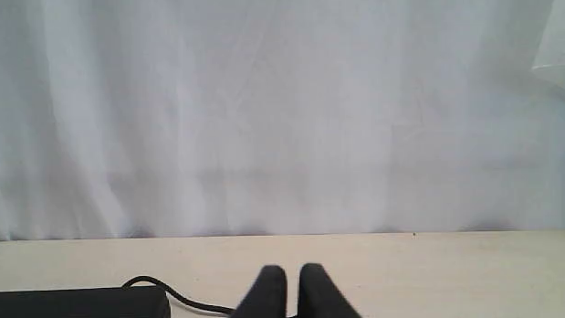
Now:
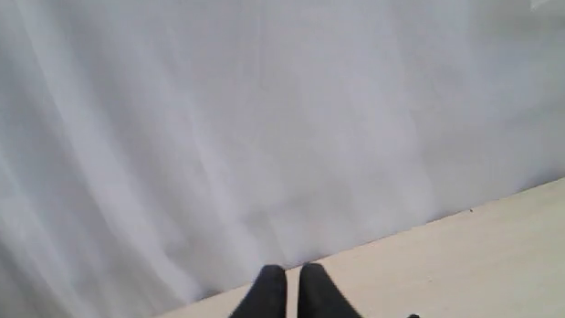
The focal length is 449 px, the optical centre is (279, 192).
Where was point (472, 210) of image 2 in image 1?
[415, 234]
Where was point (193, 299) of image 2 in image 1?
[122, 233]
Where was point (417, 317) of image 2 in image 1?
hidden
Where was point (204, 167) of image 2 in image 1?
[177, 109]
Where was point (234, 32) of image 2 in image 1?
out of view
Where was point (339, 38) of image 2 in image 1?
[352, 30]
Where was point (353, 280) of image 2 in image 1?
[288, 264]
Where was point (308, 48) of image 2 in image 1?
[320, 29]
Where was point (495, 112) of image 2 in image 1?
[466, 152]
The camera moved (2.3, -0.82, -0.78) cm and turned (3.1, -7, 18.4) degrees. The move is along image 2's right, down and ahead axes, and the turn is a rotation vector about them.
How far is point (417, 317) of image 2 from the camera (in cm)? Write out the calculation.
In image 1: hidden, so can't triangulate
Depth by eye ≈ 50.8 cm
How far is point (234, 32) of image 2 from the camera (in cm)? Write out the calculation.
In image 1: out of view, so can't triangulate
Depth by eye ≈ 63.5 cm
